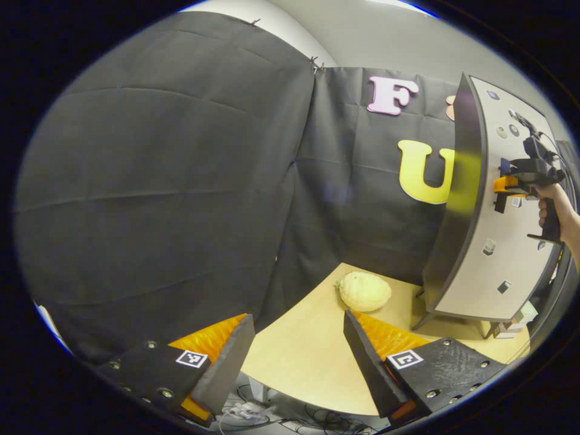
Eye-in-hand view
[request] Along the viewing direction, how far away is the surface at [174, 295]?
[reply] ~600 mm
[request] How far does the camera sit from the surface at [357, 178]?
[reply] ~867 mm
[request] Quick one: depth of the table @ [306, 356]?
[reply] ~360 mm
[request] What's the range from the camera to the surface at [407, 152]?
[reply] ~748 mm
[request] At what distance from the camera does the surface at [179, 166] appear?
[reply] ~561 mm
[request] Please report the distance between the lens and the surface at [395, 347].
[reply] ~73 mm
